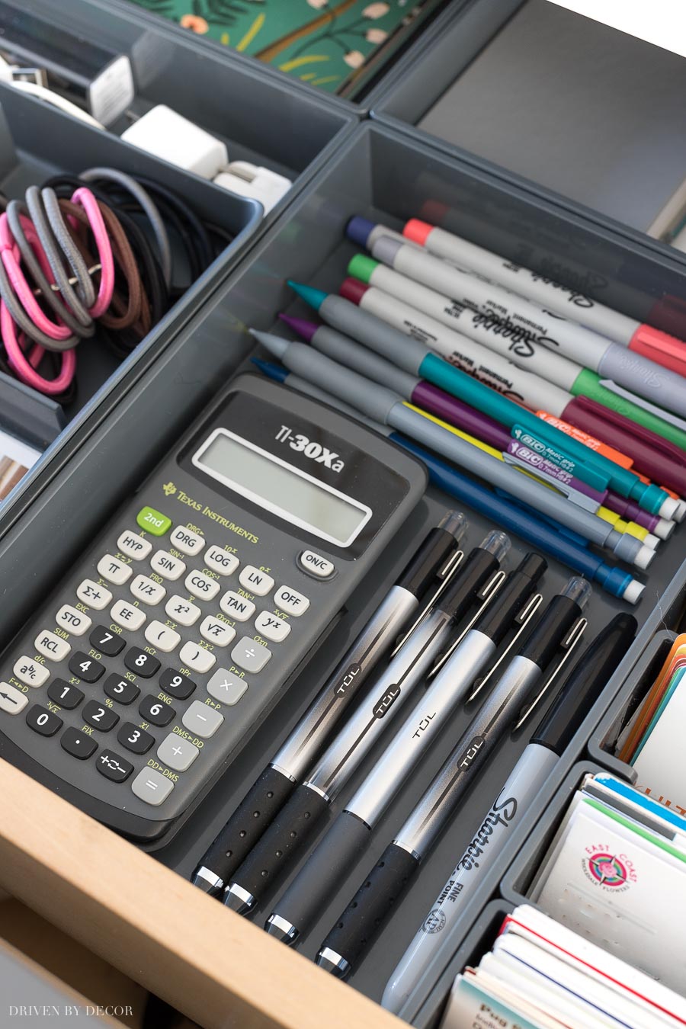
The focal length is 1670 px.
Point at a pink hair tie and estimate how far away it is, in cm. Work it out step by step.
Position in the image: (102, 249)
Opposite edges: (85, 187), (104, 313)
Size in pixels = sqrt((104 - 85)^2 + (313 - 187)^2) = 127 px
Real size ≈ 4.2 cm
Depth = focal length * real size / size in pixels = 1670 * 4.2 / 127 = 55.2 cm
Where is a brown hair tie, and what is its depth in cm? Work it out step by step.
Position in the image: (124, 262)
Opposite edges: (68, 200), (143, 335)
Size in pixels = sqrt((143 - 68)^2 + (335 - 200)^2) = 154 px
Real size ≈ 5.1 cm
Depth = focal length * real size / size in pixels = 1670 * 5.1 / 154 = 55.3 cm
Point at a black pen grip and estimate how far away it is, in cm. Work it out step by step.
Position in the image: (373, 905)
Opposite edges: (338, 954), (408, 851)
Size in pixels = sqrt((408 - 338)^2 + (954 - 851)^2) = 125 px
Real size ≈ 3.6 cm
Depth = focal length * real size / size in pixels = 1670 * 3.6 / 125 = 48.1 cm
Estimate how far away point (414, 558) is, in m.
0.53
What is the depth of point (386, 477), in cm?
53.7
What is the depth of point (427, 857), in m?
0.50
